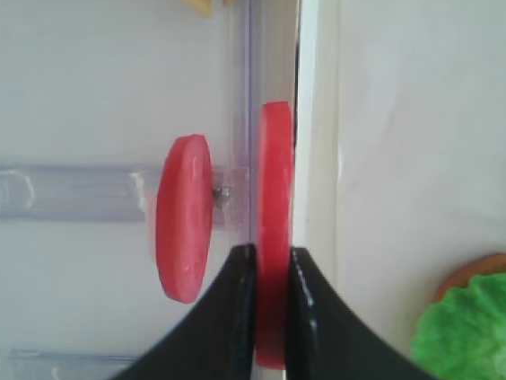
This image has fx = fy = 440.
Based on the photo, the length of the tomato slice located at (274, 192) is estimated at 66 mm.
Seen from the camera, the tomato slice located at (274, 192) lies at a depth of 103 mm.
